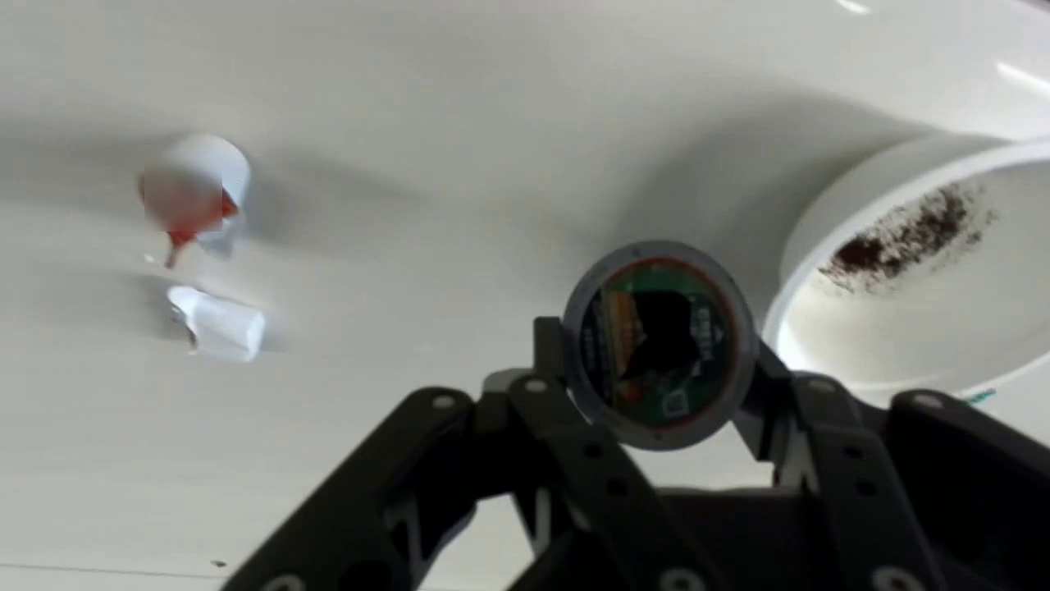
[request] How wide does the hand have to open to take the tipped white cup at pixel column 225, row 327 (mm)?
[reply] I'd estimate 28 mm.
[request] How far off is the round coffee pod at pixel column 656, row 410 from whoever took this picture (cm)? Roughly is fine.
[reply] 14 cm, roughly.
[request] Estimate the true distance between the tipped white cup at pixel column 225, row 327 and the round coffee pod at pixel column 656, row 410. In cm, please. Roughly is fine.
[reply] That's roughly 22 cm.
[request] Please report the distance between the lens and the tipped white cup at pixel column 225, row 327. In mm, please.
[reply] The depth is 285 mm.
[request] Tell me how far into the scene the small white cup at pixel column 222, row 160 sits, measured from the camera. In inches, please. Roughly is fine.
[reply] Roughly 9 in.
